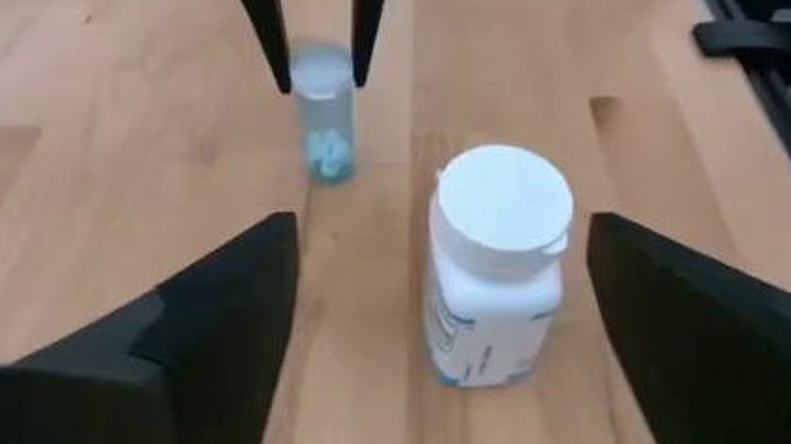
**If something were placed exactly halfway between the white bottle near <499, 220> and the tiny pale blue medicine bottle near <325, 88>, would it appear to the right of the white bottle near <499, 220>?**
No.

**From the camera's view, the space between the white bottle near <499, 220> and the tiny pale blue medicine bottle near <325, 88> lies on which side of the tiny pale blue medicine bottle near <325, 88>, right or left?**
Right.

**To drag a selection box from the center of the white bottle near <499, 220> to the center of the tiny pale blue medicine bottle near <325, 88> in top-origin pixel coordinates, would the y displacement be negative or positive?**
Negative.

